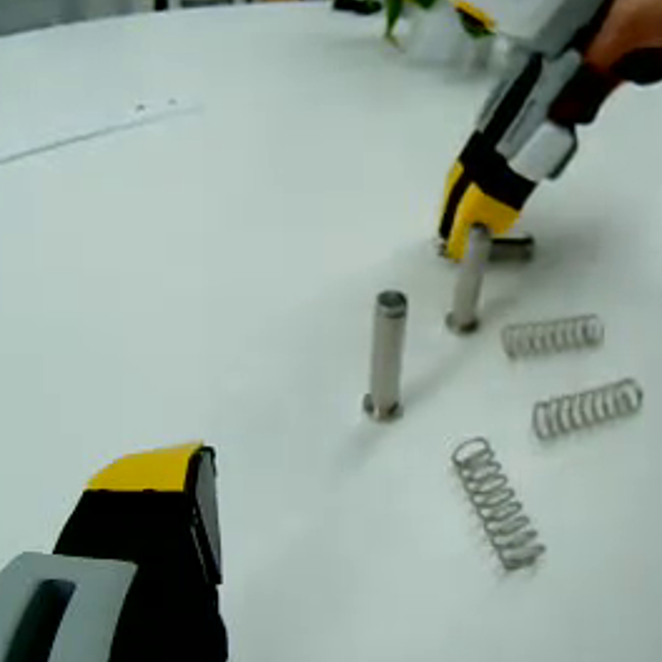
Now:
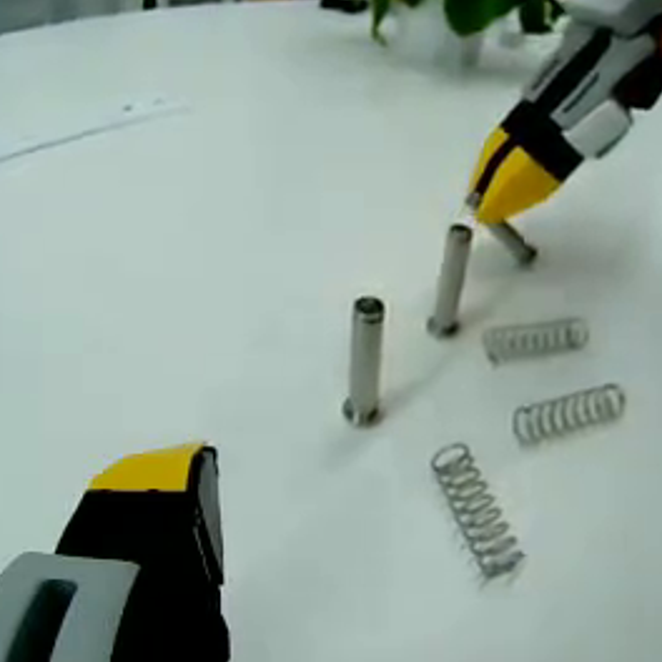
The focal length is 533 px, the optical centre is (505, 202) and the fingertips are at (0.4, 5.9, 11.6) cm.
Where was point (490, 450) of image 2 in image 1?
[509, 444]
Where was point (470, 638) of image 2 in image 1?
[485, 633]
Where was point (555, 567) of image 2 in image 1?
[572, 563]
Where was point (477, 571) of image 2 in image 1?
[497, 564]
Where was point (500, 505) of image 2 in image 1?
[520, 499]
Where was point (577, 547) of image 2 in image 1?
[594, 542]
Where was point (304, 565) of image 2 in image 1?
[322, 560]
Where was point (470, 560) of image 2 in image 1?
[490, 553]
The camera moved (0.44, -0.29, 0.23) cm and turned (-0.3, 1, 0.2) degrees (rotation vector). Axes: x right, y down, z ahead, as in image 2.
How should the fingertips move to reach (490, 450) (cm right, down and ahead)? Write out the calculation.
In image 1: (509, 444)
Lens distortion: too large to triangulate
Depth by eye ≈ 20.4 cm
Right of the camera ≈ -0.6 cm
Down from the camera ≈ 10.3 cm
Offset = (right, down, depth) - fingertips = (-0.6, 10.3, 20.4) - (0.4, 5.9, 11.6) = (-1.0, 4.4, 8.8) cm
Between the fingers? no
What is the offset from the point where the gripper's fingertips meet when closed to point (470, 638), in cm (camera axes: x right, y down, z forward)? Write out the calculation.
In image 1: (485, 633)
Lens distortion: too large to triangulate
Depth by eye ≈ 12.8 cm
Right of the camera ≈ -1.1 cm
Down from the camera ≈ 13.9 cm
Offset = (right, down, depth) - fingertips = (-1.1, 13.9, 12.8) - (0.4, 5.9, 11.6) = (-1.5, 8.0, 1.2) cm
Between the fingers? no
